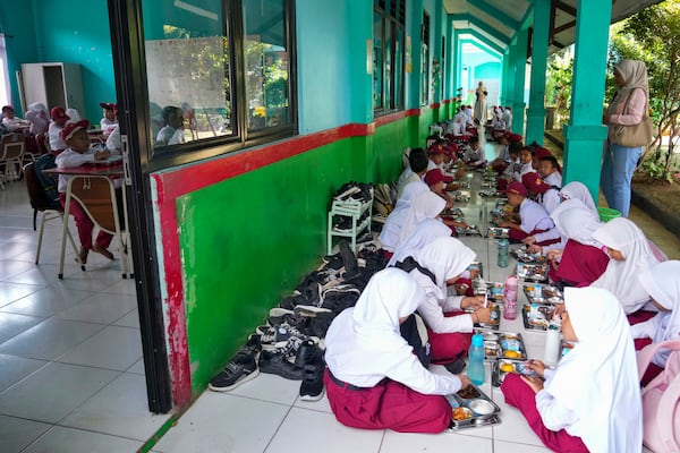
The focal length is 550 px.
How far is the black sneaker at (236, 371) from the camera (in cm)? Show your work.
Edges: (218, 391), (258, 352)
Actual span across the line of sight ≈ 32.1 cm
Apparent span = √((258 - 218)² + (391 - 352)²) = 56 px
Distance = focal length × actual span / apparent span = 550 × 32.1 / 56 = 315.3 cm
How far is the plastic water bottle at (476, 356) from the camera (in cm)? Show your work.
Edges: (476, 333), (476, 385)
Actual span across the line of sight ≈ 29.3 cm
Apparent span = 385 - 333 = 52 px
Distance = focal length × actual span / apparent span = 550 × 29.3 / 52 = 309.9 cm
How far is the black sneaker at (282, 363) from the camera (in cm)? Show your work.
Edges: (258, 359), (302, 371)
Actual span across the line of sight ≈ 26.5 cm
Apparent span = √((302 - 258)² + (371 - 359)²) = 46 px
Distance = focal length × actual span / apparent span = 550 × 26.5 / 46 = 316.8 cm
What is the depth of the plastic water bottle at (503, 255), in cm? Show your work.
Edges: (503, 238), (503, 268)
Actual span across the line of sight ≈ 26.7 cm
Apparent span = 268 - 238 = 30 px
Distance = focal length × actual span / apparent span = 550 × 26.7 / 30 = 489.5 cm
